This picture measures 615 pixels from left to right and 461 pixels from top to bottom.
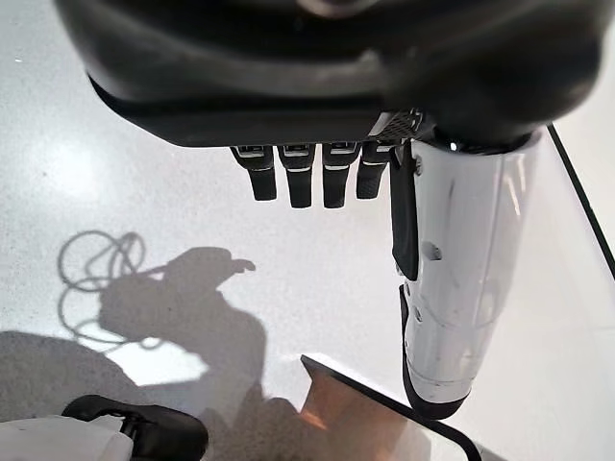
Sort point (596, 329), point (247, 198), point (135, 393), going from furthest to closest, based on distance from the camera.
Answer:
point (596, 329) > point (247, 198) > point (135, 393)

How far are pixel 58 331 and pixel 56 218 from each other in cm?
15.6

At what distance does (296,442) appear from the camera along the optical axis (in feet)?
1.583

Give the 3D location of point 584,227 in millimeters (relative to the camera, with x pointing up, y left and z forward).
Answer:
(-3, -1188, 1367)

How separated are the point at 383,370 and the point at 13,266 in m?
0.605

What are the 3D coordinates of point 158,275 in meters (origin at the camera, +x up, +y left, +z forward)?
(-0.074, 0.237, 0.468)

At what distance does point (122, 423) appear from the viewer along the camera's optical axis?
35.6cm

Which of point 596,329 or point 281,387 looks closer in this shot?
point 281,387

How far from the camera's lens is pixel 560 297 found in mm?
1073

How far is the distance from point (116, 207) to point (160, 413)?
0.298 metres

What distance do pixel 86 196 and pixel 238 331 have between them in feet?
1.005

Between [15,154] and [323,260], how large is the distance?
1.674 ft

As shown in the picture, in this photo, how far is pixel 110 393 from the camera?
399mm

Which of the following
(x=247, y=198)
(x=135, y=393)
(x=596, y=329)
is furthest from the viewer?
(x=596, y=329)

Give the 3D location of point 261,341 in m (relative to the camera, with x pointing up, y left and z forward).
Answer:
(-0.190, 0.089, 0.511)

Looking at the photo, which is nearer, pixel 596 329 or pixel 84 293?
pixel 84 293

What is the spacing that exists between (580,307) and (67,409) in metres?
1.460

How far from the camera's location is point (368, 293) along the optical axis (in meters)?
0.652

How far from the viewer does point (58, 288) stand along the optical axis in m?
0.410

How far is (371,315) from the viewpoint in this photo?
25.08 inches

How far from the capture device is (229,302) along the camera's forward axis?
0.505m

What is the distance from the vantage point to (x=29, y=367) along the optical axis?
37.2 cm

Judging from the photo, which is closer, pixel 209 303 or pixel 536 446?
pixel 209 303
